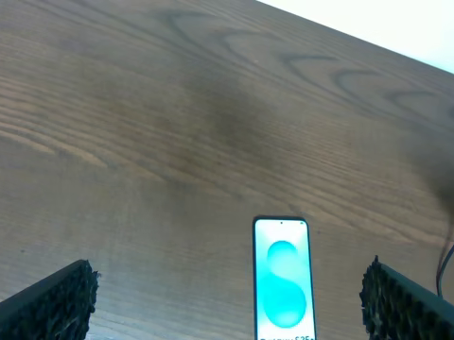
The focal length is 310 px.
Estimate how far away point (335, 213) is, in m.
0.433
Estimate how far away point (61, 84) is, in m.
0.392
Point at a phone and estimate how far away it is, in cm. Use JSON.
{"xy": [285, 322], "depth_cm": 36.6}
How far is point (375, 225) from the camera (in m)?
0.443
